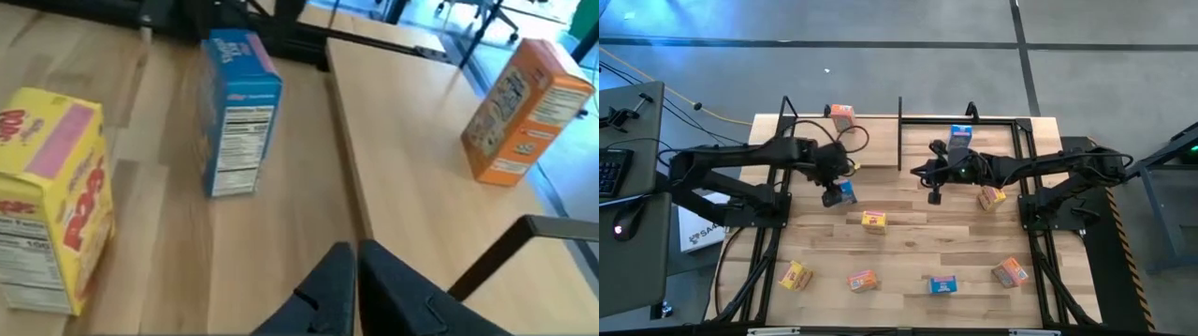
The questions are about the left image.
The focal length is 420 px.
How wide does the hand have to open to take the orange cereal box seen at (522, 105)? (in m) roughly 0.08 m
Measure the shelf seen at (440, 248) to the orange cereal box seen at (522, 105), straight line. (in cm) roughly 15 cm
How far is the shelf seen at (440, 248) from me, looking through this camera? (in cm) roughly 34 cm
